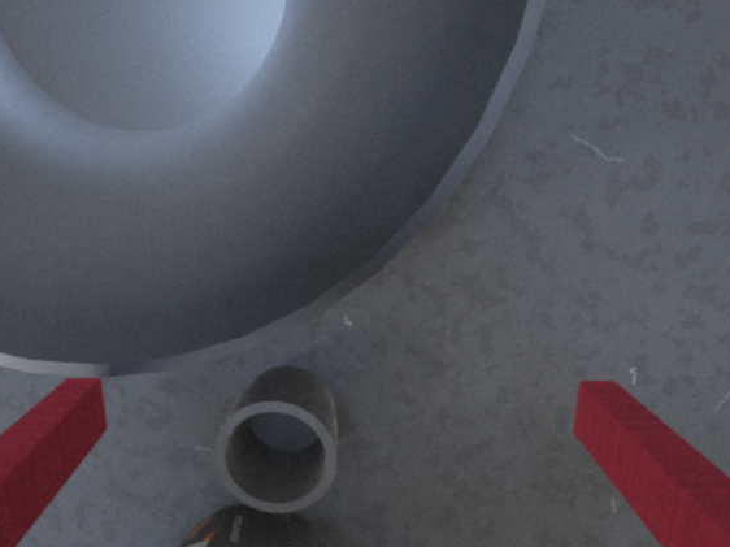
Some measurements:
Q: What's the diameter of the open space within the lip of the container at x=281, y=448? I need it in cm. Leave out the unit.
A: 2.7
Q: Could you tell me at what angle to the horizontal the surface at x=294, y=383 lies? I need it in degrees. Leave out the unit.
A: 86
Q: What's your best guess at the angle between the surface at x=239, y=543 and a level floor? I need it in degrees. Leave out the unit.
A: 79
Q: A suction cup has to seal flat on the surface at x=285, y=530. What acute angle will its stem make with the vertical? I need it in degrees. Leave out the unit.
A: 75
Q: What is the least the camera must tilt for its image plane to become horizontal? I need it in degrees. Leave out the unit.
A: 14
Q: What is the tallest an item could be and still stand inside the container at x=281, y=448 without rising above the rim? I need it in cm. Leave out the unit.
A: 2.1
